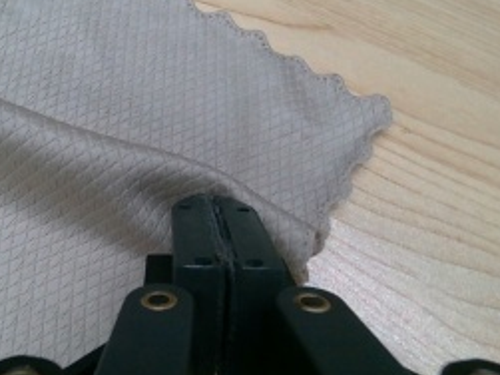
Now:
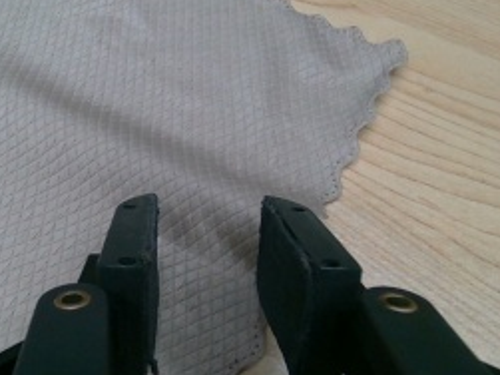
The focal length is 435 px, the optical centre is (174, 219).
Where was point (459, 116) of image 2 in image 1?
[436, 163]
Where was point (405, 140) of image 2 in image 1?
[379, 194]
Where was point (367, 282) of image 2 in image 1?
hidden
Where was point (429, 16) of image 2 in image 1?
[409, 41]
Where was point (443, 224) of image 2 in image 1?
[416, 291]
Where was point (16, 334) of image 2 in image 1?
out of view
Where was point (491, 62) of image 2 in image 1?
[472, 96]
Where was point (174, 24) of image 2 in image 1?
[132, 60]
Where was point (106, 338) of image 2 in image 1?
on the gripper
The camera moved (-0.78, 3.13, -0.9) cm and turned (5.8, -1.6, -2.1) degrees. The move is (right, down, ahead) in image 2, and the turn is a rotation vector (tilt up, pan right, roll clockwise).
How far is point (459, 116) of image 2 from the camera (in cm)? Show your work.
In image 1: (436, 163)
Lens distortion: small
With the camera's turn undone = (436, 163) rotated by (-5.8, 1.6, 2.1) degrees = (452, 217)
Disparity in y = 217 - 116 = 101 px
Pixels from centre = 217 - 219 = -2 px
Depth = (focal length * move down - pixels from centre * move ahead) / disparity = (435 * 3.13 - (-2) * (-0.9)) / 101 = (1361.55 - 1.8) / 101 = 1359.75 / 101 = 13.5 cm
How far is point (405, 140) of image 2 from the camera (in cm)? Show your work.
In image 1: (379, 194)
Lens distortion: small
With the camera's turn undone = (379, 194) rotated by (-5.8, 1.6, 2.1) degrees = (394, 246)
Disparity in y = 246 - 140 = 106 px
Pixels from centre = 246 - 219 = 27 px
Depth = (focal length * move down - pixels from centre * move ahead) / disparity = (435 * 3.13 - 27 * (-0.9)) / 106 = (1361.55 - (-24.3)) / 106 = 1385.85 / 106 = 13.1 cm
